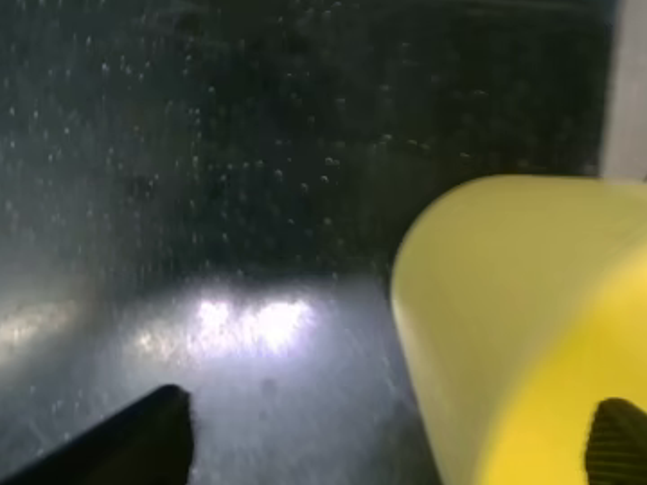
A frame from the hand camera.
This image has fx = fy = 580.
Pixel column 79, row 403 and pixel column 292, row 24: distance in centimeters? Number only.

10.3

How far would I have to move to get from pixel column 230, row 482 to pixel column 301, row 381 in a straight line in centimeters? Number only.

3.4

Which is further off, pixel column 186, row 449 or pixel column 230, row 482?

pixel column 230, row 482

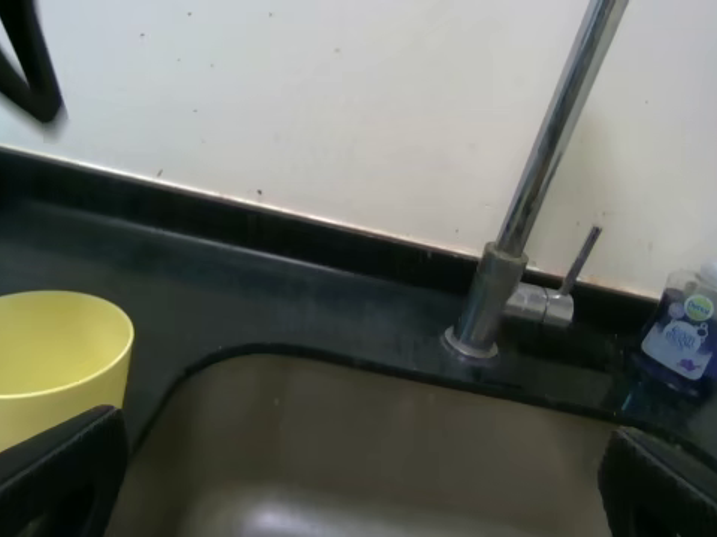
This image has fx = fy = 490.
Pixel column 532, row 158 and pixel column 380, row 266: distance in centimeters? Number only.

18.6

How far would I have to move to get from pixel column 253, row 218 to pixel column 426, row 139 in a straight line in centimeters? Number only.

18.7

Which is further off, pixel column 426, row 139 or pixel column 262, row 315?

pixel column 426, row 139

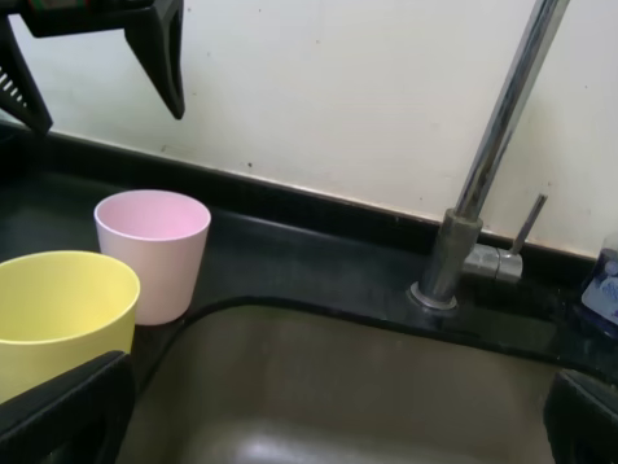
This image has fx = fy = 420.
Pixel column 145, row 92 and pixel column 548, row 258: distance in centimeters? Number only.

51.1

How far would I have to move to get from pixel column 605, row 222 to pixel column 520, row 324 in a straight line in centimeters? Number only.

20.4

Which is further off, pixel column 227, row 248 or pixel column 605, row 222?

pixel column 605, row 222

